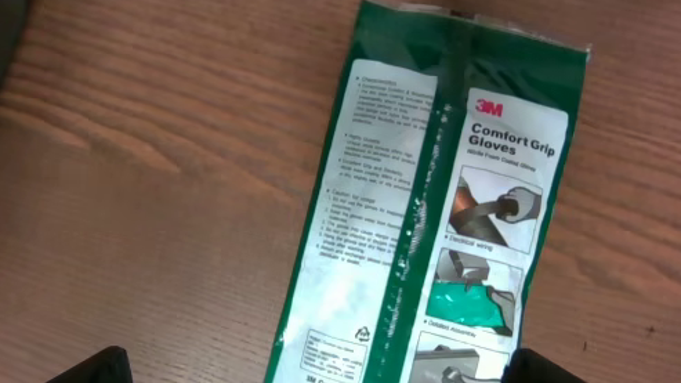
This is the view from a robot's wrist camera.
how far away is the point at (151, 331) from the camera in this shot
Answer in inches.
Estimated at 10.1 inches.
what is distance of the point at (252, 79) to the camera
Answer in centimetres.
Maybe 27.7 centimetres.
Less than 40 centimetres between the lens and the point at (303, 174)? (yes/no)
Yes.
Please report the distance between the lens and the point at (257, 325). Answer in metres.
Roughly 0.258 metres from the viewpoint.
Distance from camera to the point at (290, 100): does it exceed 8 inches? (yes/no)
Yes.
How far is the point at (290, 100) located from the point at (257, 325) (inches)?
Roughly 5.4 inches in a straight line.
